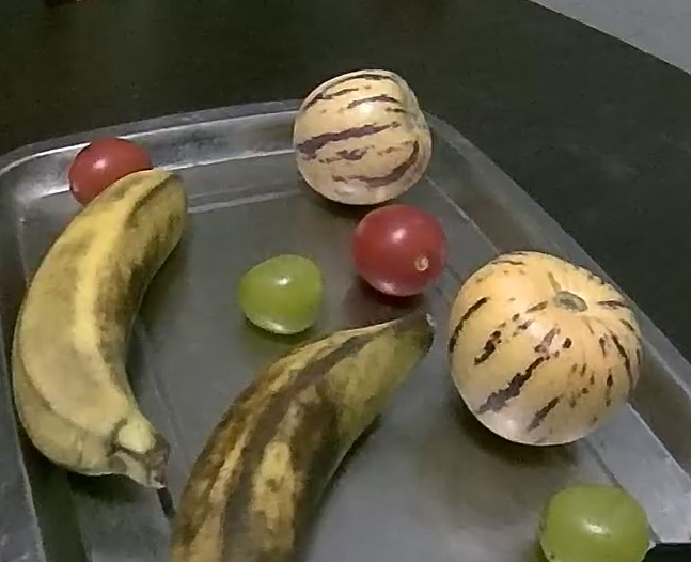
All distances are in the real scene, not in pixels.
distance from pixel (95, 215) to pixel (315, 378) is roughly 9.1 centimeters
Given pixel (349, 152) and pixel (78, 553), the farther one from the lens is pixel (349, 152).
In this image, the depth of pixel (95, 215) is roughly 23.2 centimeters.
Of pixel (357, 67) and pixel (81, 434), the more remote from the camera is pixel (357, 67).
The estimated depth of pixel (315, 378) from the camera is 19.3 centimeters.
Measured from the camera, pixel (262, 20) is 48.1 centimeters away.
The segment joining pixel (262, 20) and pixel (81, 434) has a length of 36.7 centimeters.
